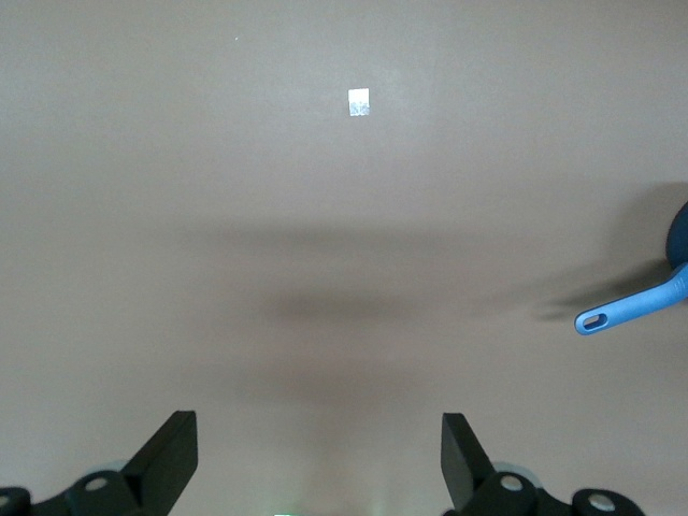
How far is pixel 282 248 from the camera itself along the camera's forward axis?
1.840 feet

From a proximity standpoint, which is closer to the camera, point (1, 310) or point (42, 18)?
point (42, 18)

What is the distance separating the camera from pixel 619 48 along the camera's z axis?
1.622ft

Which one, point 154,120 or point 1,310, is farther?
point 1,310

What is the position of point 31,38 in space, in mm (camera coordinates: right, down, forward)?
(-375, -267, 492)

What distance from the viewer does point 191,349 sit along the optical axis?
0.603 meters

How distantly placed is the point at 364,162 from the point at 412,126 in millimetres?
74

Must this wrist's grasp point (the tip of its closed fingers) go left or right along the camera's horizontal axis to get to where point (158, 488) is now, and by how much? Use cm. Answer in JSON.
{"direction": "left", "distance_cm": 4.5}

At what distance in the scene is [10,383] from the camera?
2.029ft

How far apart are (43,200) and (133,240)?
0.125 m

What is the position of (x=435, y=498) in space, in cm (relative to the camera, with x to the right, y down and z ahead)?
(14.4, 38.3, 67.2)

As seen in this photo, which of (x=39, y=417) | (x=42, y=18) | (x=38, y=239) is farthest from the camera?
(x=39, y=417)

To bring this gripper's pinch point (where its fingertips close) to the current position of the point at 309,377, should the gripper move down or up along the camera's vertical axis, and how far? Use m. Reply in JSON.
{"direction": "down", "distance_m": 0.108}

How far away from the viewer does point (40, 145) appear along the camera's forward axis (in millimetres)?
526

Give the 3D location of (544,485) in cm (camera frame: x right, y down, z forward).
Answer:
(31.6, 35.7, 66.3)

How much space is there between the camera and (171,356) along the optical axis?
23.85 inches

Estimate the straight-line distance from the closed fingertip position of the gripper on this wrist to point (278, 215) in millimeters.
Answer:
412

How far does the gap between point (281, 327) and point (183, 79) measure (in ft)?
1.131

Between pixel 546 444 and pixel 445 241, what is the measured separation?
0.368 meters

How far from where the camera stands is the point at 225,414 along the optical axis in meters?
0.632

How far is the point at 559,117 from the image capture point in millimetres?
516

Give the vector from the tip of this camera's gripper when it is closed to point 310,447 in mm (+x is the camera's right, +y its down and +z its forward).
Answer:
(-48, 226, 483)

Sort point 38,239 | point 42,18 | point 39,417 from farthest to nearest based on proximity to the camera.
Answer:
point 39,417 > point 38,239 > point 42,18

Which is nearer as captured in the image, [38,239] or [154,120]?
[154,120]

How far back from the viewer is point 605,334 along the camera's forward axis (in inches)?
23.33

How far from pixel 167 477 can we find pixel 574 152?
567 millimetres

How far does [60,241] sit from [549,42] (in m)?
0.676
